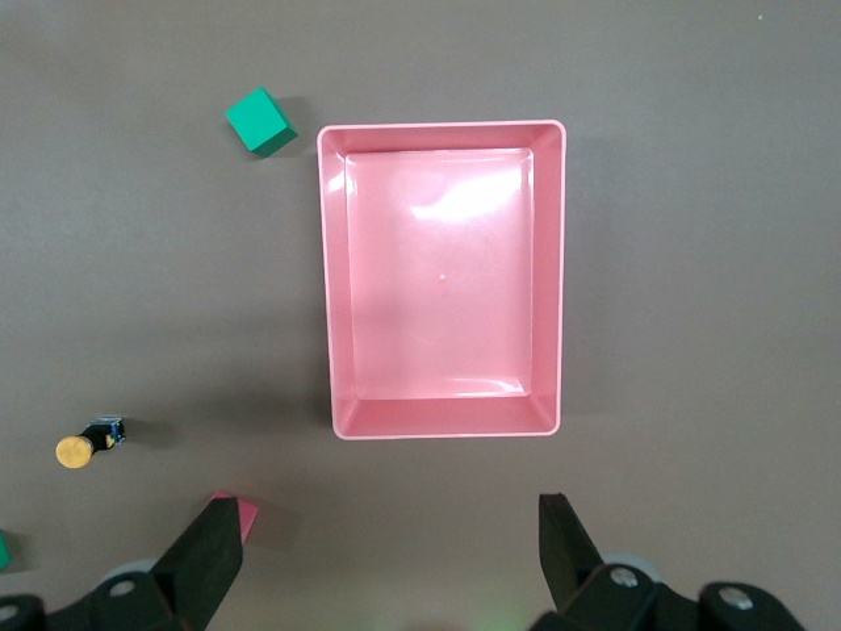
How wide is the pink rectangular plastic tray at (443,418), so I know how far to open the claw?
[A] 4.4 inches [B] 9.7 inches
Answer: [B]
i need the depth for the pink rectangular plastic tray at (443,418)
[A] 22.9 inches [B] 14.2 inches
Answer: [A]
